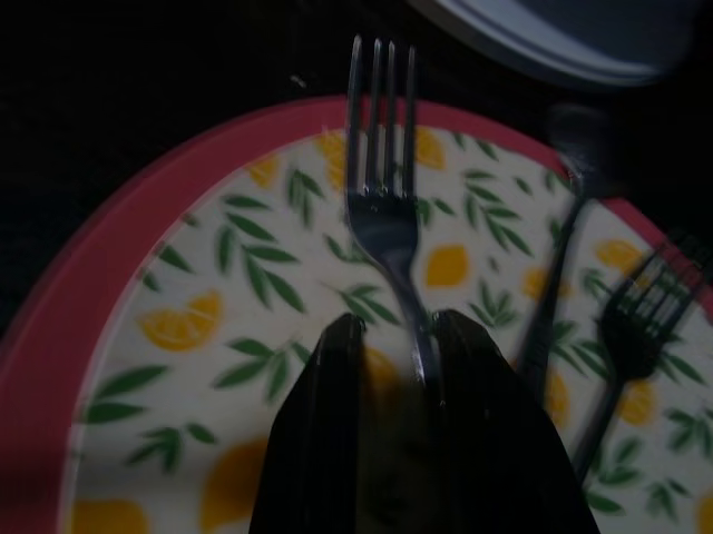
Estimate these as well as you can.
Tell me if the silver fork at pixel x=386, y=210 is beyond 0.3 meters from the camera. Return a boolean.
false

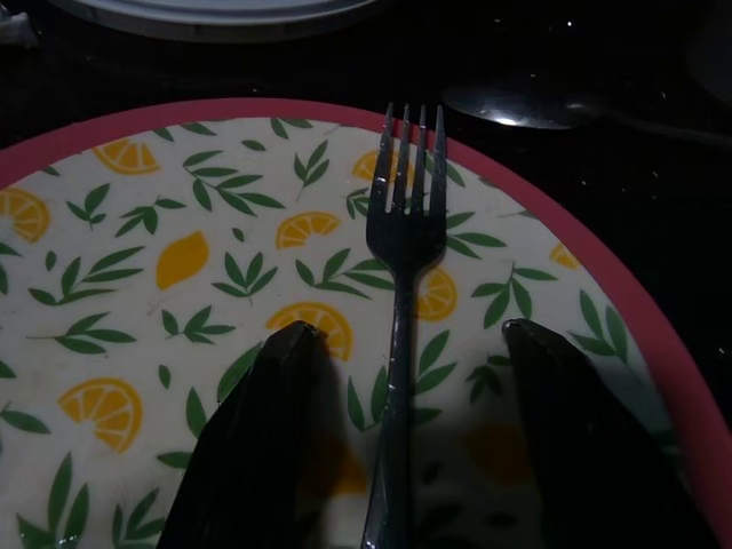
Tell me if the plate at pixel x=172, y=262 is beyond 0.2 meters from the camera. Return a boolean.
false

